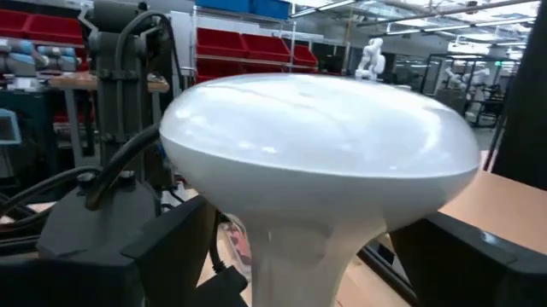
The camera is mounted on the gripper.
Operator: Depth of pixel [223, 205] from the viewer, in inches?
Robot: 3 in
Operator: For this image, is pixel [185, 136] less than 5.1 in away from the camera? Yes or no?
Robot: yes
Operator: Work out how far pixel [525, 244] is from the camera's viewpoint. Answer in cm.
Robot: 58 cm
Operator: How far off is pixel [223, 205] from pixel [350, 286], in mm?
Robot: 439 mm
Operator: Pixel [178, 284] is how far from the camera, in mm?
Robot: 75 mm
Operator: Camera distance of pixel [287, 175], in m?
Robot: 0.06 m
